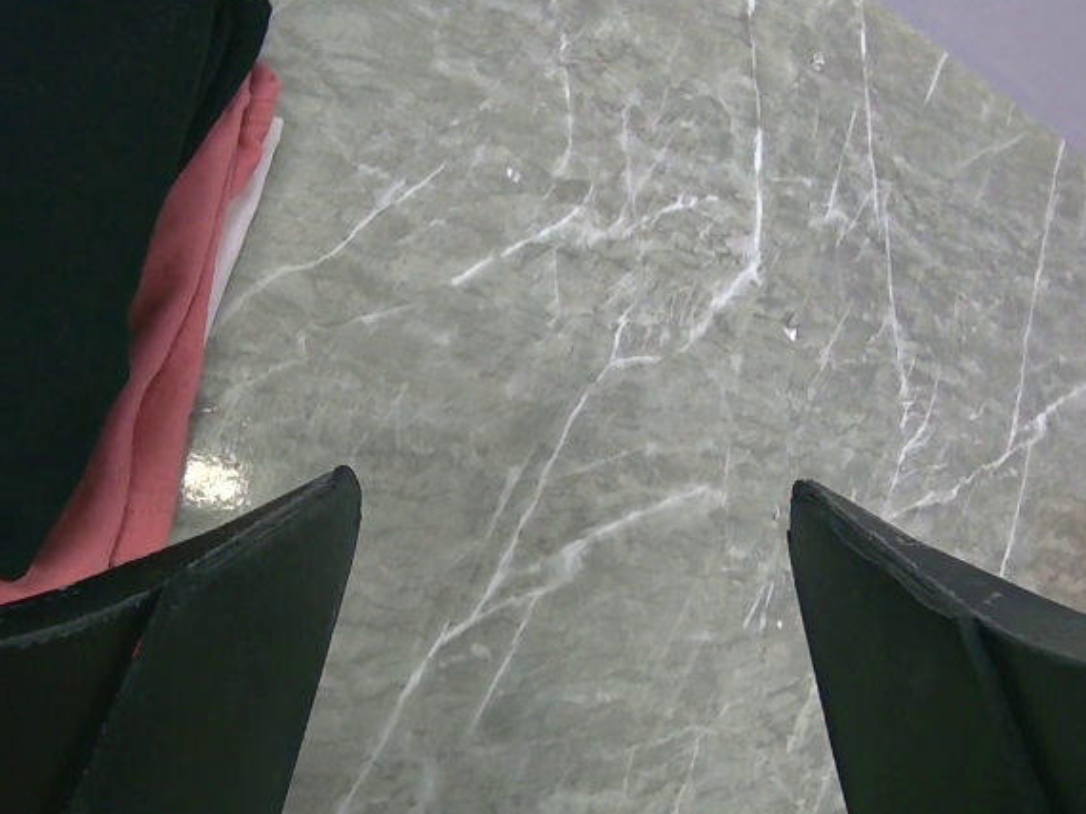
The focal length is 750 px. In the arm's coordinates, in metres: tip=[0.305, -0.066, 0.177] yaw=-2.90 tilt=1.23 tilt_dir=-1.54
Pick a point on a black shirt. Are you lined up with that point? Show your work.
Black shirt: at (90, 172)
Going straight down, the gripper lands at: (372, 556)
Gap right in the image: about -0.100 m
Gap up in the image: about 0.080 m
Image right, in the arm's axes = (cos(yaw), sin(yaw)) = (cos(-2.90), sin(-2.90)) = (-0.971, -0.239)
Image up, in the arm's axes = (-sin(yaw), cos(yaw)) = (0.239, -0.971)
Move = gap right * image right + gap up * image up = -0.100 * (-0.971, -0.239) + 0.080 * (0.239, -0.971) = (0.116, -0.054) m
Target = tip + move = (0.305, -0.066) + (0.116, -0.054) = (0.421, -0.120) m
Length of the move = sqrt(0.116^2 + (-0.054)^2) = 0.128 m
Lined up (within 0.02 m)? 0.128 >= 0.02, so no
